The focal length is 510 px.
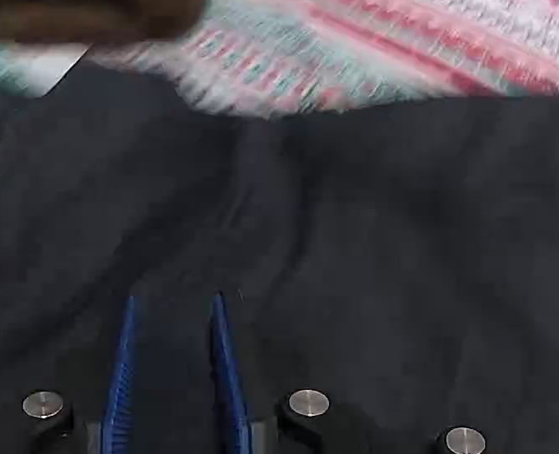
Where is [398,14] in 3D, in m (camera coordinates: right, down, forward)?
(0.082, -0.134, 0.311)

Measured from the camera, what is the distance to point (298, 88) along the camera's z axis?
0.907ft

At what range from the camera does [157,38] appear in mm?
297

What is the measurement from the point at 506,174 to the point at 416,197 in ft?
0.16

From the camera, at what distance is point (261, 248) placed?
0.20m

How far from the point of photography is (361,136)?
22.7cm

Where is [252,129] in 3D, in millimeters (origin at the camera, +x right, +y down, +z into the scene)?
(-12, -43, 226)

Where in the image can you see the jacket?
[467, 256]

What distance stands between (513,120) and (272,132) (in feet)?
0.39

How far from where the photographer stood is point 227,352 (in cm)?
9.7

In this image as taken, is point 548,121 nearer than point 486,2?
Yes

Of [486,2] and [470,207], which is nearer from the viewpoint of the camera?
[470,207]

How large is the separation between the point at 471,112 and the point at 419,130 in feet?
0.10

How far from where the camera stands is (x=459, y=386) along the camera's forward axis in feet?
0.52

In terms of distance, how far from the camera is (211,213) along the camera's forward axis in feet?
0.66

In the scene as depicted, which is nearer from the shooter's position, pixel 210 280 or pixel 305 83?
pixel 210 280

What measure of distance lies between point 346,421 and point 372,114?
177 mm

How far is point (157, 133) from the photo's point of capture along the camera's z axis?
209 mm
